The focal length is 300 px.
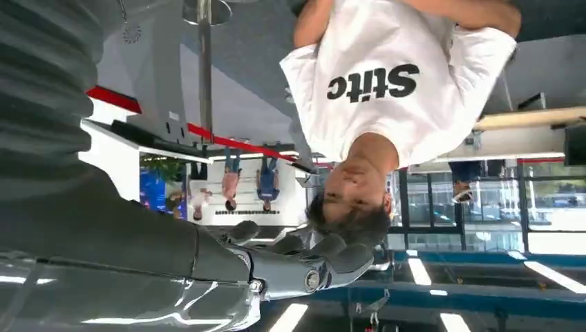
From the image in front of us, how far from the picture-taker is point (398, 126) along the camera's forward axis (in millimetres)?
770

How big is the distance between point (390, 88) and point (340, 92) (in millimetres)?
131

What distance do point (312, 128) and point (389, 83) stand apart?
262 mm

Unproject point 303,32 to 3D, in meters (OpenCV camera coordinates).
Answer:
(0.028, -0.370, 0.812)

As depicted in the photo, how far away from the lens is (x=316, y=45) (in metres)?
0.844

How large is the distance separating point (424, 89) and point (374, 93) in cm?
12.5

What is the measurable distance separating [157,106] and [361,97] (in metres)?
1.027

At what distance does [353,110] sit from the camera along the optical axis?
2.667ft

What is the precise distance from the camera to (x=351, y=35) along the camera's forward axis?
781 mm

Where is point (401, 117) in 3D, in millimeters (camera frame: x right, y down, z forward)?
(277, -131, 769)

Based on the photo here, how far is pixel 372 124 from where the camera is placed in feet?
2.545

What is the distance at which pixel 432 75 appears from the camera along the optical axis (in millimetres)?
753

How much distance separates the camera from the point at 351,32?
777mm

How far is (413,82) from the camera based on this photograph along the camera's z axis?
755mm

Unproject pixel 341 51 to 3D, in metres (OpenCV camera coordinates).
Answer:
(0.130, -0.314, 0.803)

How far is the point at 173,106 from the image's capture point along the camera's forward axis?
4.966ft
